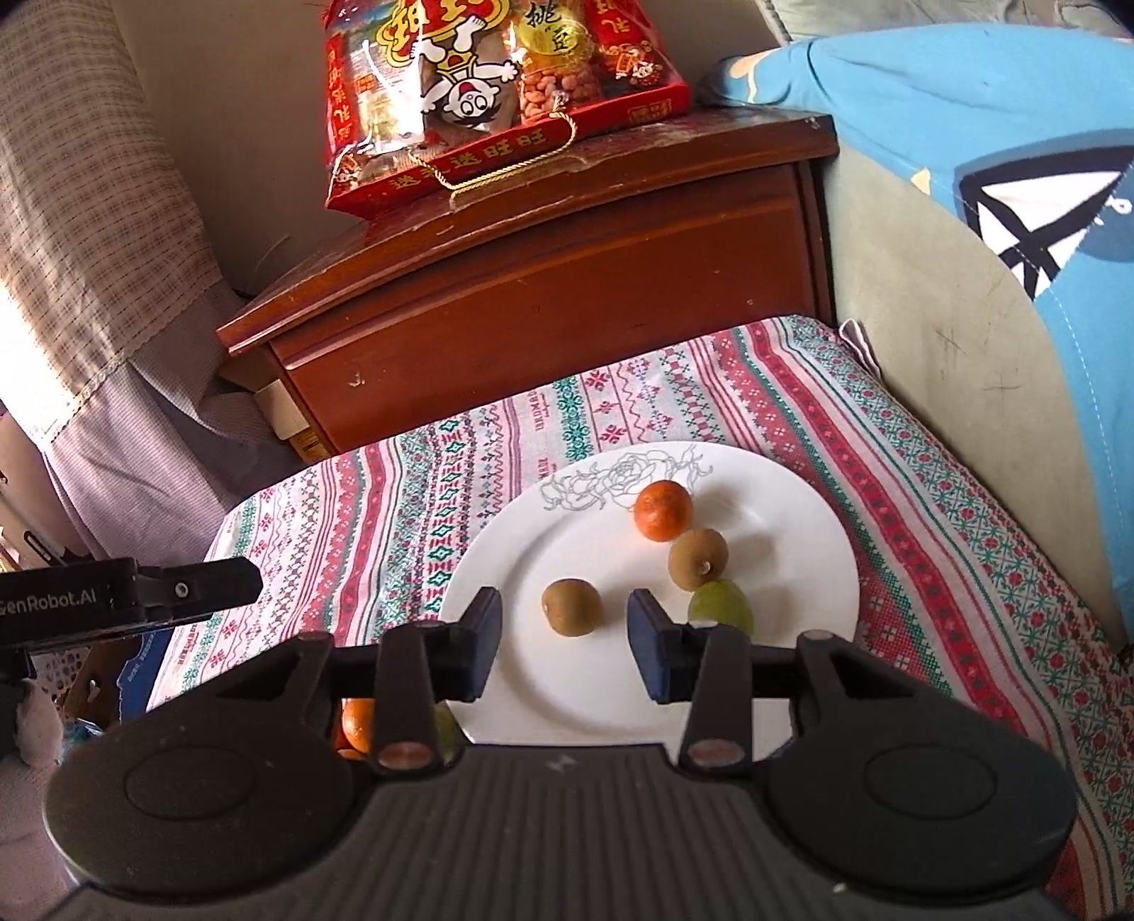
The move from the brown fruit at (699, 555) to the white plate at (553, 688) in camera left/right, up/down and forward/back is 6 cm left, 6 cm down and 0 cm back.
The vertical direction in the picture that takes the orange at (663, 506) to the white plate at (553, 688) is down.
